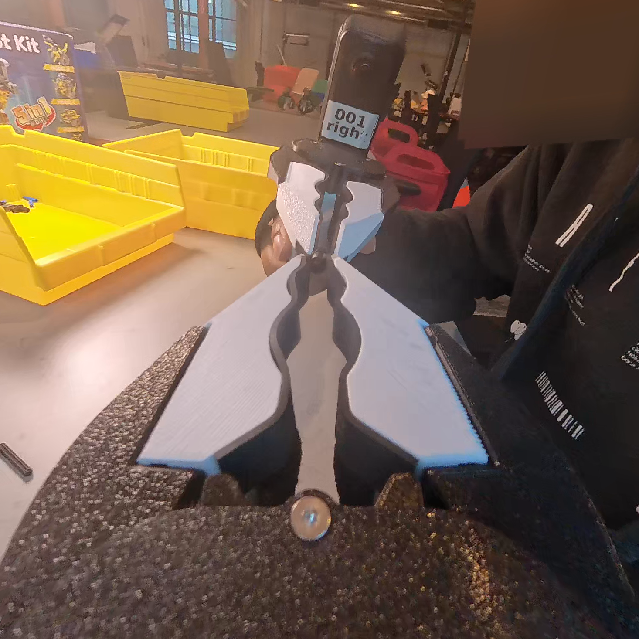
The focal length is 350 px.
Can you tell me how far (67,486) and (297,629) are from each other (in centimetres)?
4.5

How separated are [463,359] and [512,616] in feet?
0.166

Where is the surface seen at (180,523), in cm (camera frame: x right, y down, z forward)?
(-2.0, 2.9, 5.4)

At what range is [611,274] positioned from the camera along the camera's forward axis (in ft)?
0.676

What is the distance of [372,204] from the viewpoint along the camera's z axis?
206 millimetres

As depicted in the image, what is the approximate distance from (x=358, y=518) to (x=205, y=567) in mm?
22

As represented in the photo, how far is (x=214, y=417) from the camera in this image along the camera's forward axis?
73mm

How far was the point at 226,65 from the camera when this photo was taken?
2930mm

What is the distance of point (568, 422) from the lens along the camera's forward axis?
218 millimetres

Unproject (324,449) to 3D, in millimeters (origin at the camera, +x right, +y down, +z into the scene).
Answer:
(4, 90, 256)

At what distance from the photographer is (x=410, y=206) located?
105.0 centimetres

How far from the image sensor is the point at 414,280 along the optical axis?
39.0 cm

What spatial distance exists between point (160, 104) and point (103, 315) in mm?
808

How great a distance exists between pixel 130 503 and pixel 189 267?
1.336 ft

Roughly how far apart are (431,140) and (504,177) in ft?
15.673

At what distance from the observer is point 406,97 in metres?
4.763

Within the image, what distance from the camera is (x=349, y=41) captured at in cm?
21.1

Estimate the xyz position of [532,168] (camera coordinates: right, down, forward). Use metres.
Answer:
(0.202, -0.145, 0.321)
